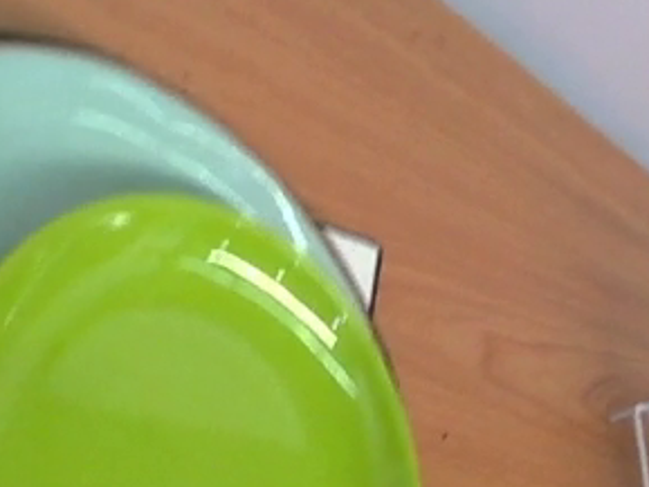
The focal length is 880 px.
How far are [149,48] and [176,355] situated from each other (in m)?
0.128

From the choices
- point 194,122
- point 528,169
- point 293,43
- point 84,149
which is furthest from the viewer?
point 528,169

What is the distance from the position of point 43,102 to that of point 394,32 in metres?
0.254

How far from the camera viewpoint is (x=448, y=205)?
1.399ft

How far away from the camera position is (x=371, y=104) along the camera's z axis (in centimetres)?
40.6

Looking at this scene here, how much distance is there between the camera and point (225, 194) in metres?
0.257

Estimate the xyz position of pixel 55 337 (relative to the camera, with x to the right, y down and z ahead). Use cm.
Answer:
(-6.4, 2.2, 20.5)

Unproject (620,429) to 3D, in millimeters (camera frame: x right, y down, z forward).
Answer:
(164, 104, 487)

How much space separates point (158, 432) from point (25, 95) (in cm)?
9.0

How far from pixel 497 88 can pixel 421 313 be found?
0.581 ft

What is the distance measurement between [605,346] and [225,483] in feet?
1.080

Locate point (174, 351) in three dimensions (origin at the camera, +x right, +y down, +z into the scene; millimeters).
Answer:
(-41, 29, 233)

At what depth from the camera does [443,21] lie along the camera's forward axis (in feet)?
1.590

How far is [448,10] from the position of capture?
1.618 ft

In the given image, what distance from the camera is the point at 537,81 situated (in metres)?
0.551

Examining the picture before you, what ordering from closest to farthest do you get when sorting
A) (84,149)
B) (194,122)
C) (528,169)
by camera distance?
(84,149)
(194,122)
(528,169)

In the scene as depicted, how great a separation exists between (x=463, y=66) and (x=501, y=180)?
6.4 centimetres

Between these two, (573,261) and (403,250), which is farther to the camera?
(573,261)

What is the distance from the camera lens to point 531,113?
1.732 feet

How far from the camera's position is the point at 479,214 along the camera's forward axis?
446mm

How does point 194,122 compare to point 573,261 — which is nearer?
point 194,122

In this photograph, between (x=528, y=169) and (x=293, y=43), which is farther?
(x=528, y=169)

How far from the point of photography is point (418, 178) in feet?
1.363
